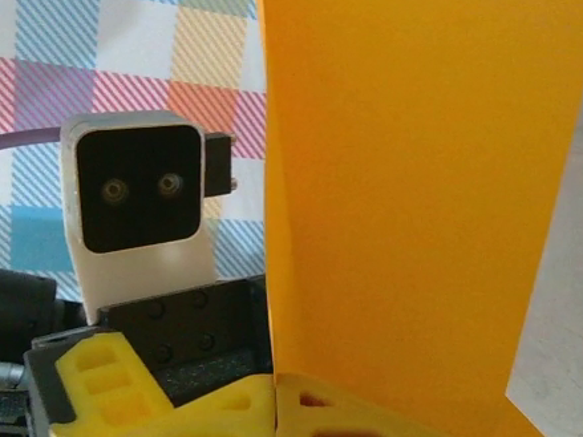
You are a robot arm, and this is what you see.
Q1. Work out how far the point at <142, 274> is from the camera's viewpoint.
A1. It's roughly 0.178 metres from the lens.

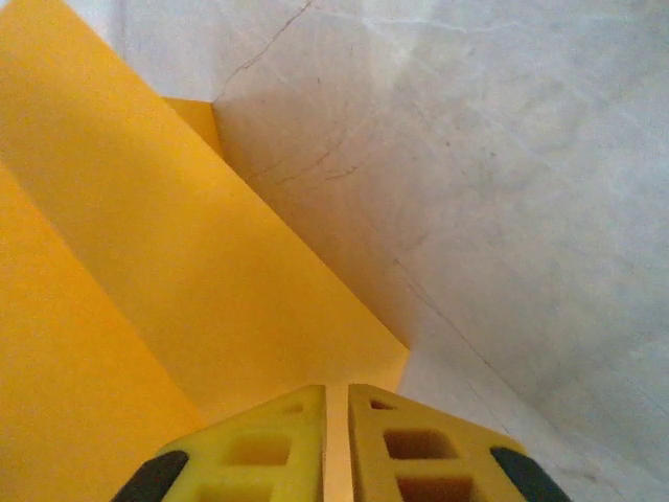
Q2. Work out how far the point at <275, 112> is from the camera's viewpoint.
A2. It's roughly 0.107 metres from the lens.

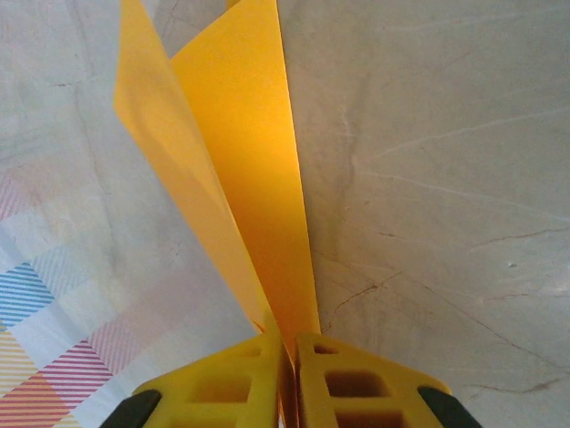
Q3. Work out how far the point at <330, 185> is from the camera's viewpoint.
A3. It's roughly 0.116 metres from the lens.

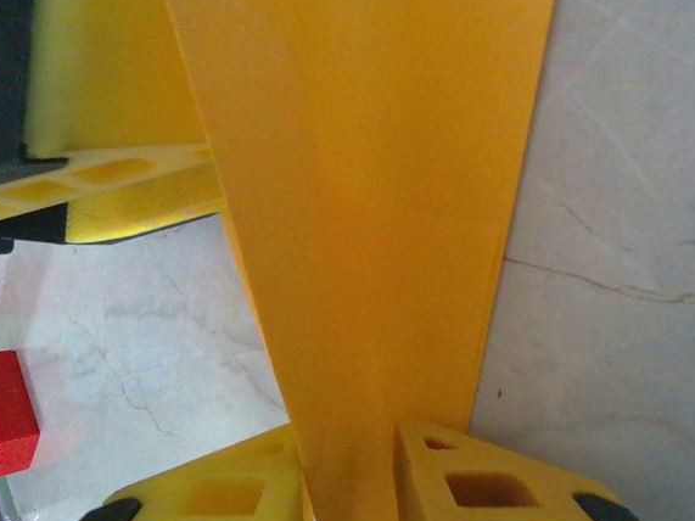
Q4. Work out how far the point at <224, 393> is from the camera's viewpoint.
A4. It's roughly 0.141 metres from the lens.

